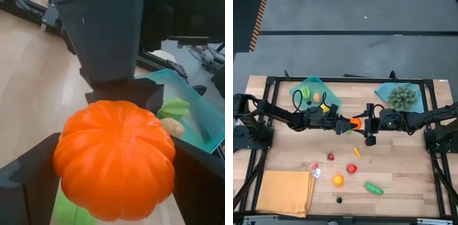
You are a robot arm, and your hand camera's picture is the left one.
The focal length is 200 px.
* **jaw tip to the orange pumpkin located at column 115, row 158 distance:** 3.2 centimetres
